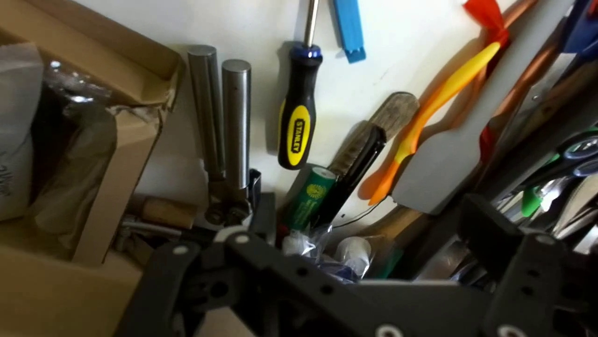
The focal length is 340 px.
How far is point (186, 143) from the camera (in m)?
0.278
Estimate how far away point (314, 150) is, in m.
0.290
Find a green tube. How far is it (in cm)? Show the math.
Position in the image: (310, 196)
Edges: (298, 193), (319, 206)
Size in pixels = √((319 − 298)² + (206 − 193)²) = 25 px
Actual size ≈ 2.2 cm
Depth = focal length × actual size ÷ size in pixels = 340 × 2.2 ÷ 25 = 29.9 cm
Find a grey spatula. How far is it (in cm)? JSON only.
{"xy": [434, 173], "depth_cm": 28.7}
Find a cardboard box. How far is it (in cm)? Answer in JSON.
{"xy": [136, 70], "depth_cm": 22.5}
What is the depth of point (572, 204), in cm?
31.4
